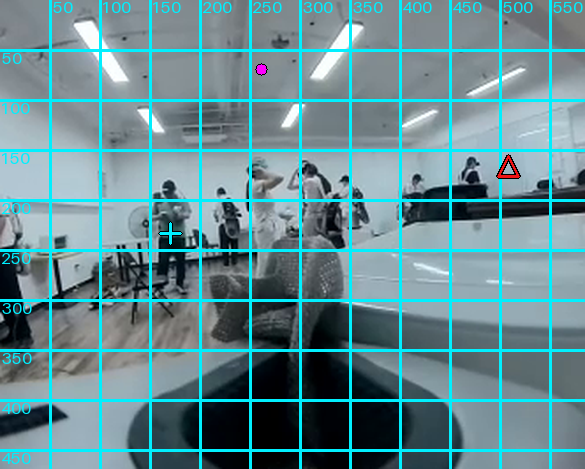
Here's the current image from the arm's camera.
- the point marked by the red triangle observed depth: 418 centimeters
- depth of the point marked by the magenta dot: 404 centimeters
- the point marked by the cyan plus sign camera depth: 359 centimeters
